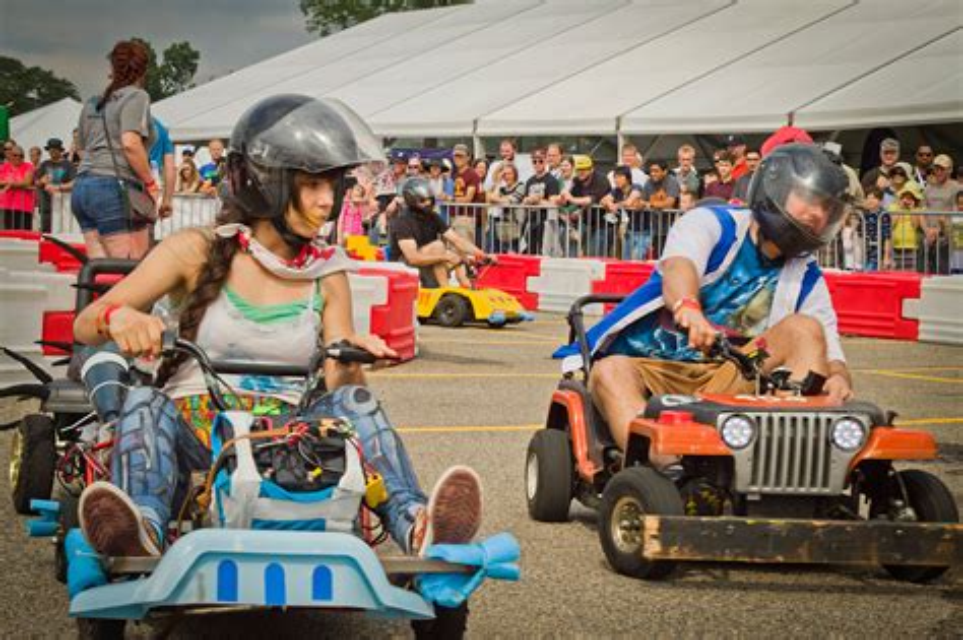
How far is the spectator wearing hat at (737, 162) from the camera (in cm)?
1437.5
